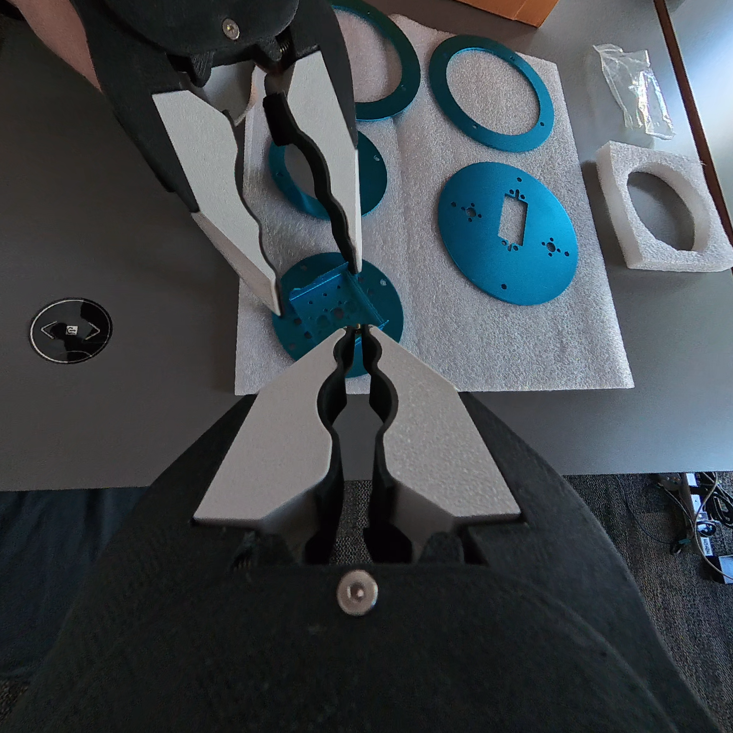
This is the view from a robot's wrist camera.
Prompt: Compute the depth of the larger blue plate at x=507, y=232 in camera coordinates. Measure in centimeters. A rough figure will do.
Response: 25 cm.

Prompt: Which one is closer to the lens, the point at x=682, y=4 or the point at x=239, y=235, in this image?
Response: The point at x=239, y=235.

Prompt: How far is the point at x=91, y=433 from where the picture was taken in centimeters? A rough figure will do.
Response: 16 cm.

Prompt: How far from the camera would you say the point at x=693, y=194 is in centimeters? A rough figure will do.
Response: 32 cm.

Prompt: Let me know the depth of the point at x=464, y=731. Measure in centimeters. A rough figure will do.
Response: 4 cm.

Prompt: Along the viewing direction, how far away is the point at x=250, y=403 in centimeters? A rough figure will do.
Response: 9 cm.

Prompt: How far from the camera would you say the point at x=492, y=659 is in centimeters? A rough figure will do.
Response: 4 cm.

